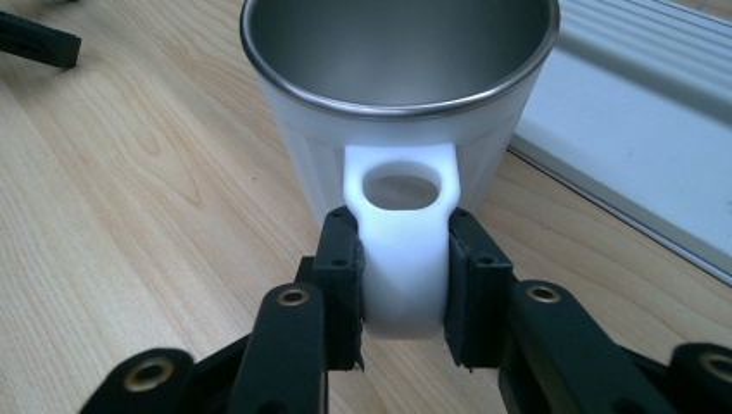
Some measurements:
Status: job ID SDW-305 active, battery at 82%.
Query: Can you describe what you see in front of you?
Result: A white mug with a metallic interior stands on a light wood-grain surface, and its white handle sits between my black gripper fingers. A pale, ridged panel lies to the right, and the end of a dark bar-like object shows at the upper left.
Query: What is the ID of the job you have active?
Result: The active job ID is SDW-305.
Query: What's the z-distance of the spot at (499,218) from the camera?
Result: Looks like 18.1 cm.
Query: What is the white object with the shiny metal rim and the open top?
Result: Mug
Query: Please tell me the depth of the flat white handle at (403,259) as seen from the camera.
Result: Close to 7.8 cm.
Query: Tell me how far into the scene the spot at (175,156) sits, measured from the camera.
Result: Around 21.1 cm.
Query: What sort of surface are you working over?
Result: I'm working over a light surface with a wood-grain pattern.
